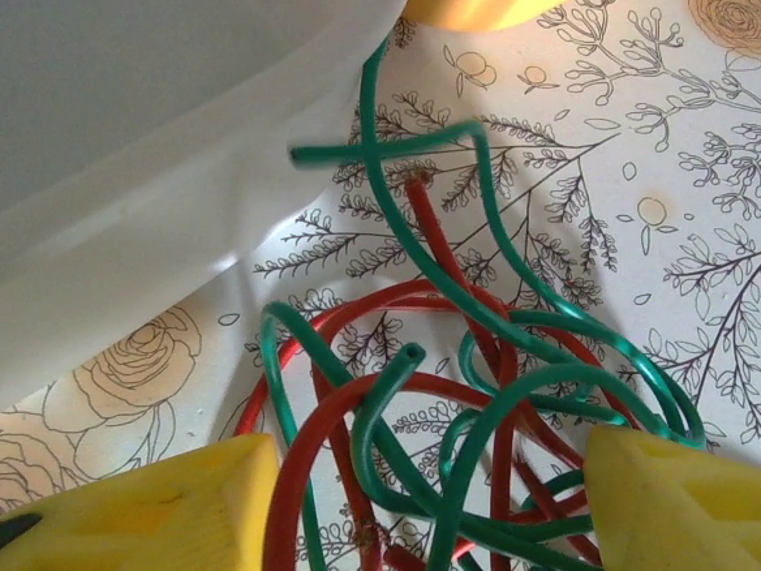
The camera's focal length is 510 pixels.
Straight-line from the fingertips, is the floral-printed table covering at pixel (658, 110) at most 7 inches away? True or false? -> True.
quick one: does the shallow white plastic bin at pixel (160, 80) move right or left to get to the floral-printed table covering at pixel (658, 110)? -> Right.
